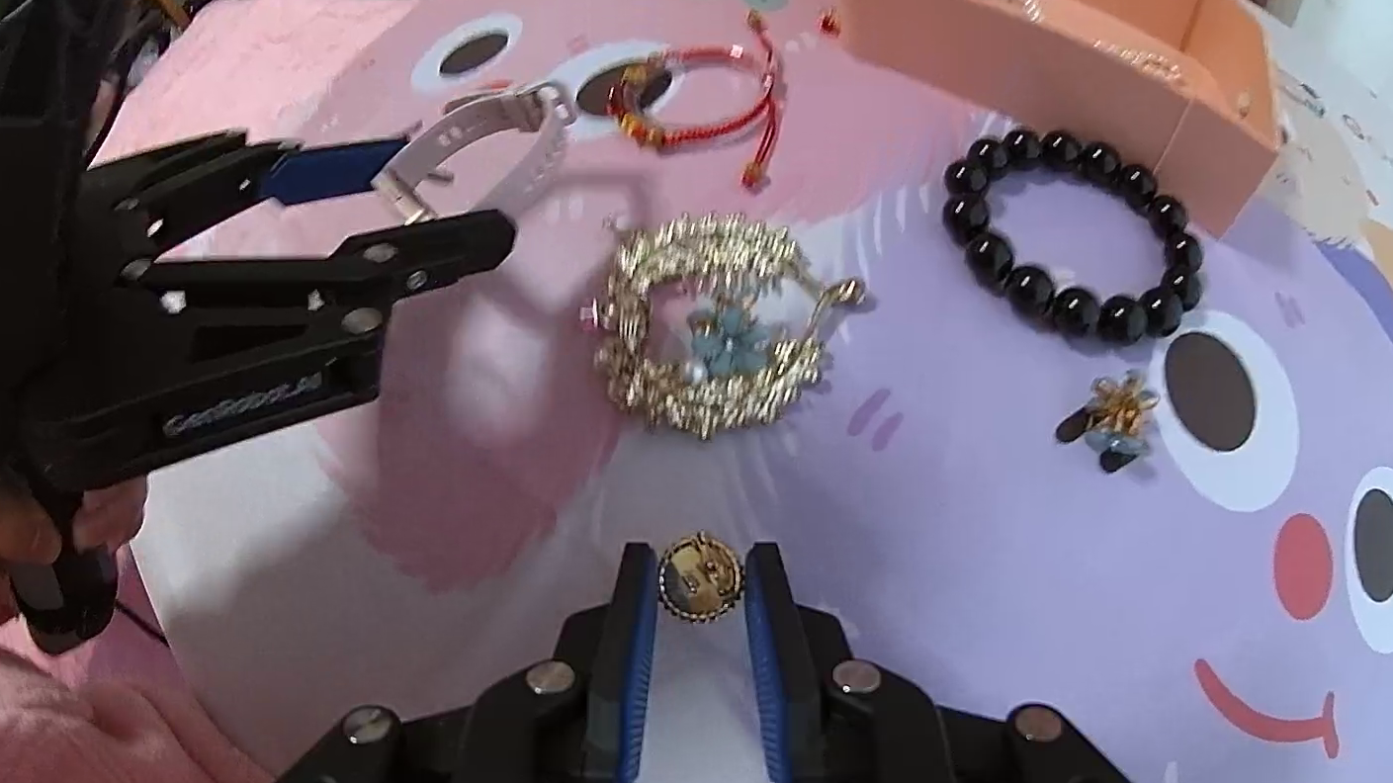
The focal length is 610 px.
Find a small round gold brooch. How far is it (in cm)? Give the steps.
Location: (699, 581)
Edges: (700, 532), (700, 623)
Span in the image = 623 - 532 = 91 px
Physical span: about 2.0 cm
Distance from the camera = focal length * physical span / span in the image = 610 * 2.0 / 91 = 13.4 cm
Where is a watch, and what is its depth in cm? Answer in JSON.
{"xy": [497, 120], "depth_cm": 18.6}
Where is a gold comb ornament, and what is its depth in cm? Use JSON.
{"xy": [716, 334], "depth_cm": 16.2}
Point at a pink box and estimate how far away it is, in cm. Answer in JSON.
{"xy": [1024, 29], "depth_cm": 15.0}
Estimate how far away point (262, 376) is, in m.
0.091
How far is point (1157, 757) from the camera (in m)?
0.104
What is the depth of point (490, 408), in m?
0.178
